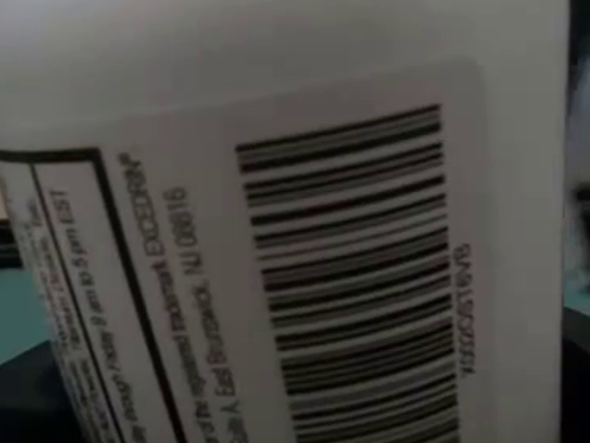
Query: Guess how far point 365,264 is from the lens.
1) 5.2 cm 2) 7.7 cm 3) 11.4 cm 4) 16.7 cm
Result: 1)
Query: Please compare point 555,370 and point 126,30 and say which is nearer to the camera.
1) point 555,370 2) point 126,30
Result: 2)
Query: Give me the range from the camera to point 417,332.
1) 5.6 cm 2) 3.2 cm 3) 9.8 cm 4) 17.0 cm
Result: 1)
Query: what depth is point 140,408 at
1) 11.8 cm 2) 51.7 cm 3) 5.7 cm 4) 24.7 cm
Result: 3)
